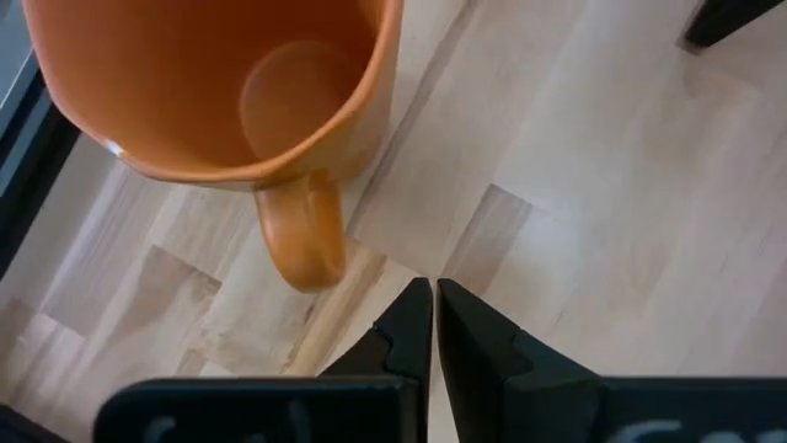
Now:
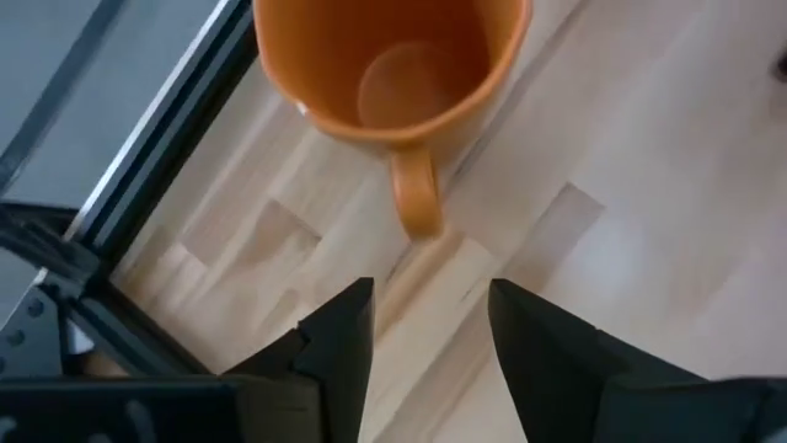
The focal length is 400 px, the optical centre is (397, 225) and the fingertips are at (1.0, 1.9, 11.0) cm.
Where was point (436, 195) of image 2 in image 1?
[337, 223]
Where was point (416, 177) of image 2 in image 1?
[292, 216]
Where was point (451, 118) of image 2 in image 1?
[318, 140]
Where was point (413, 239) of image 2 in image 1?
[303, 289]
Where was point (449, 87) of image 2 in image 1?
[342, 93]
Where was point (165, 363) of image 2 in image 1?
out of view
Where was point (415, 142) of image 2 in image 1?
[280, 174]
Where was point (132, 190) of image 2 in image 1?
out of view
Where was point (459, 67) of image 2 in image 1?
[352, 64]
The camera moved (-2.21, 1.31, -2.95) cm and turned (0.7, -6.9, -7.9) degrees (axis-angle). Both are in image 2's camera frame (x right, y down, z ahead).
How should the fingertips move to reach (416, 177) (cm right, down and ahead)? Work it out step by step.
Match in image 1: (292, 216)
Lens distortion: small
Corrected for the turn = (292, 216) rotated by (-0.7, 6.9, 7.9) degrees = (344, 210)
Disparity in x = 344 - 416 = -72 px
Pixels from centre = 344 - 397 = -53 px
Depth = (focal length * move right - pixels from centre * move ahead) / disparity = (400 * (-2.21) - (-53) * (-2.95)) / (-72) = (-884 - 156.35) / (-72) = -1040.35 / (-72) = 14.4 cm
Right of the camera = (x - centre x) * depth / focal length = (416 - 397) * 14.4 / 400 = 0.7 cm
Down from the camera = (y - centre y) * depth / focal length = (177 - 225) * 14.4 / 400 = -1.7 cm
Offset = (right, down, depth) - fingertips = (0.7, -1.7, 14.4) - (1.0, 1.9, 11.0) = (-0.3, -3.6, 3.4) cm
Would the fingertips close on that exact spot? no
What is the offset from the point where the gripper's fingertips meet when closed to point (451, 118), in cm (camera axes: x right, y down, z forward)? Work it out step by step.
Match in image 1: (318, 140)
Lens distortion: small
Corrected for the turn = (318, 140) rotated by (-0.7, 6.9, 7.9) degrees = (379, 140)
Disparity in x = 379 - 451 = -72 px
Pixels from centre = 379 - 397 = -18 px
Depth = (focal length * move right - pixels from centre * move ahead) / disparity = (400 * (-2.21) - (-18) * (-2.95)) / (-72) = (-884 - 53.1) / (-72) = -937.1 / (-72) = 13.0 cm
Right of the camera = (x - centre x) * depth / focal length = (451 - 397) * 13.0 / 400 = 1.8 cm
Down from the camera = (y - centre y) * depth / focal length = (118 - 225) * 13.0 / 400 = -3.5 cm
Offset = (right, down, depth) - fingertips = (1.8, -3.5, 13.0) - (1.0, 1.9, 11.0) = (0.8, -5.4, 2.0) cm
Would the fingertips close on that exact spot? no
